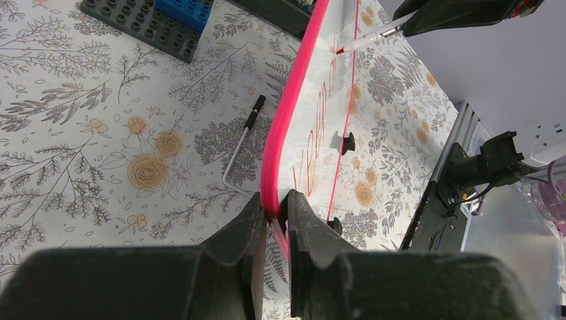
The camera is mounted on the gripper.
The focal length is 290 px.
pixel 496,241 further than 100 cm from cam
No
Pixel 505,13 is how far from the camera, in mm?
223 mm
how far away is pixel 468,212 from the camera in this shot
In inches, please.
24.7 in
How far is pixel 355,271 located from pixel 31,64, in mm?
373 mm
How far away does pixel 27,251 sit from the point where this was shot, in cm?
23.5 cm
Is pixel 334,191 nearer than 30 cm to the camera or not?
No
